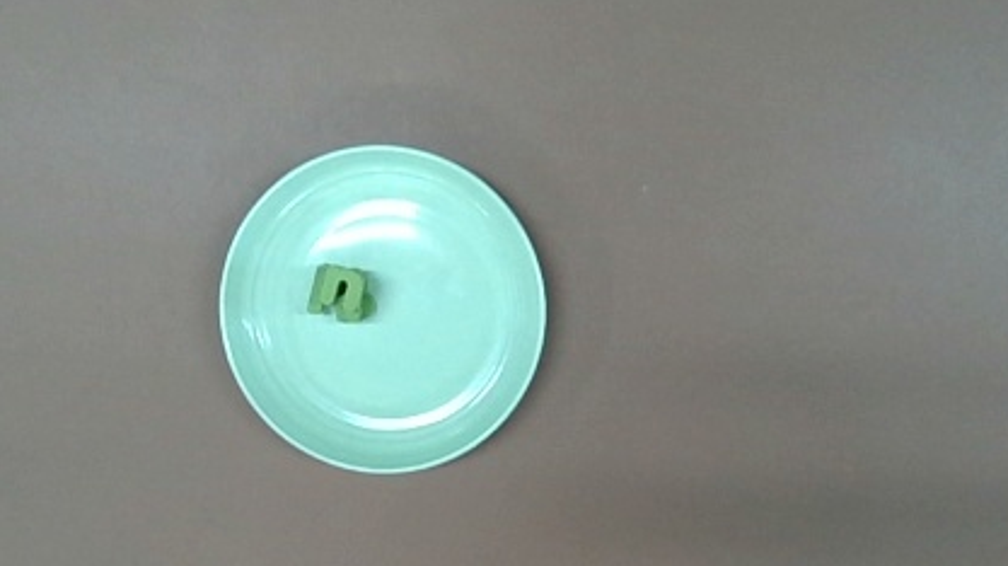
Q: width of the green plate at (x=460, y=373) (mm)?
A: About 200 mm
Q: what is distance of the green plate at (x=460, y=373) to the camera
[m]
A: About 0.594 m
